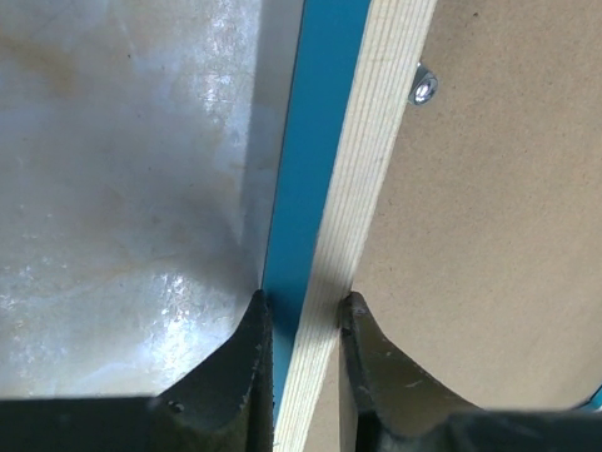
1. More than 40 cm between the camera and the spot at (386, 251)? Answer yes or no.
No
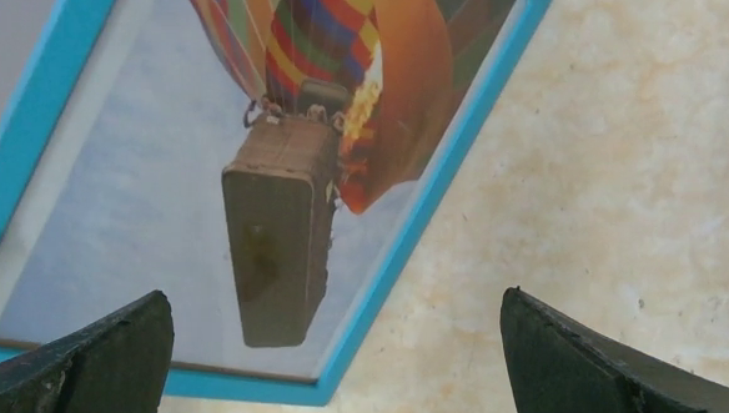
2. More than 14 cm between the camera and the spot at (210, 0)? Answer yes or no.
Yes
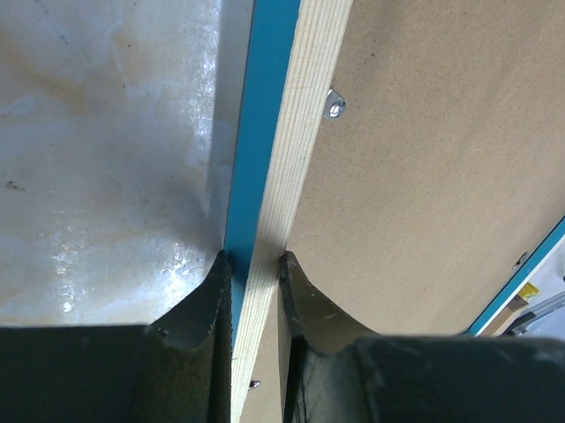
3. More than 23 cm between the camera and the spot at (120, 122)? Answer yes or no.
No
